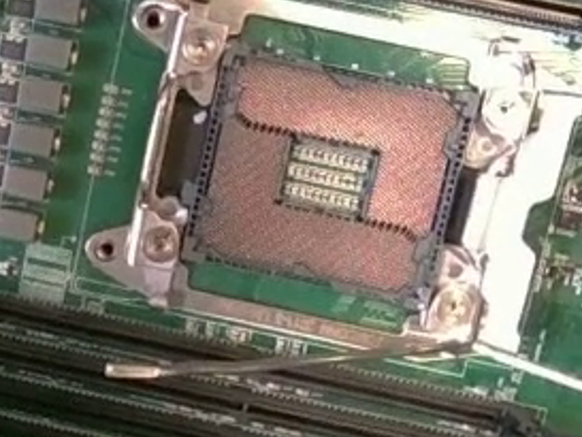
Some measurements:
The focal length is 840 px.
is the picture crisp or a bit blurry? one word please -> blurry
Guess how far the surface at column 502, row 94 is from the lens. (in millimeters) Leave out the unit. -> 202
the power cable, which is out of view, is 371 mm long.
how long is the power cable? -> the power cable is 371 mm long.
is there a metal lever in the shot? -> yes, there is
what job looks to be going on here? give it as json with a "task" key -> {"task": "working on a computer motherboard"}
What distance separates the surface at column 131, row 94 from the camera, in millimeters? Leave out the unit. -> 196
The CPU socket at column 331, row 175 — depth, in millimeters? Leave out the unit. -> 203
